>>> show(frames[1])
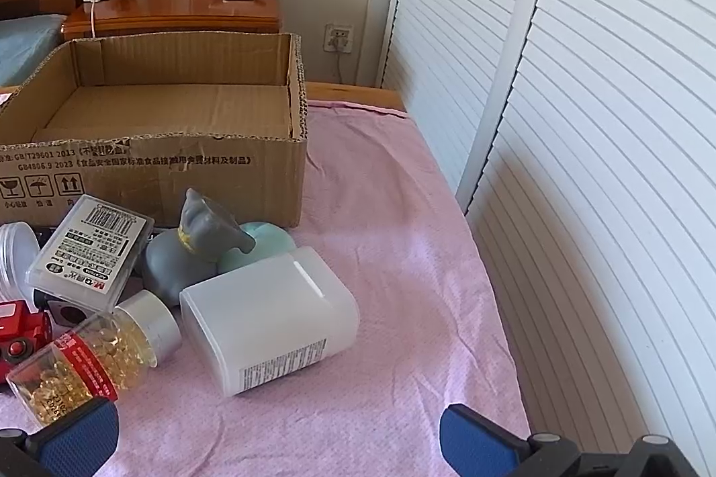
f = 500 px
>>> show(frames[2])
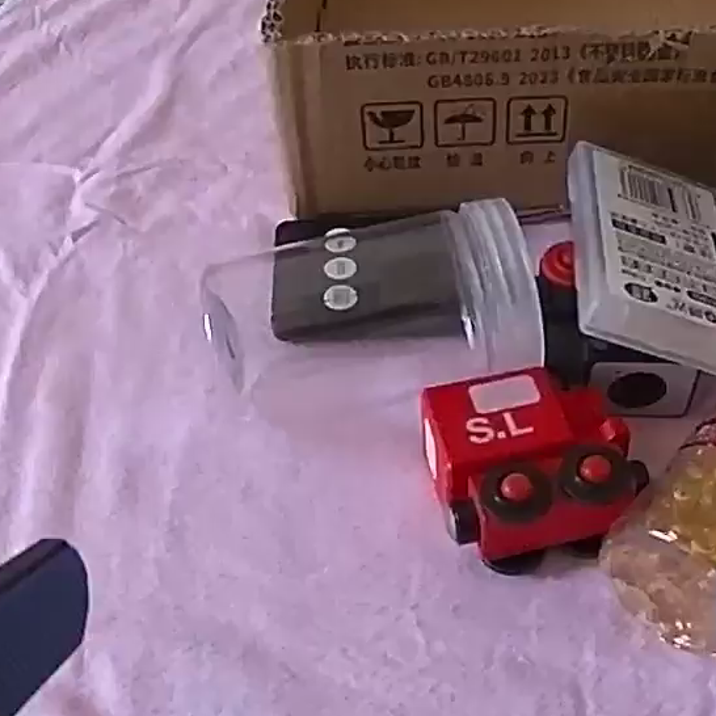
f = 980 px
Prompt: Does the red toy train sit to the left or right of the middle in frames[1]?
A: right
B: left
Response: B

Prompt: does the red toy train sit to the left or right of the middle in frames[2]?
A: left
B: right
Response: B

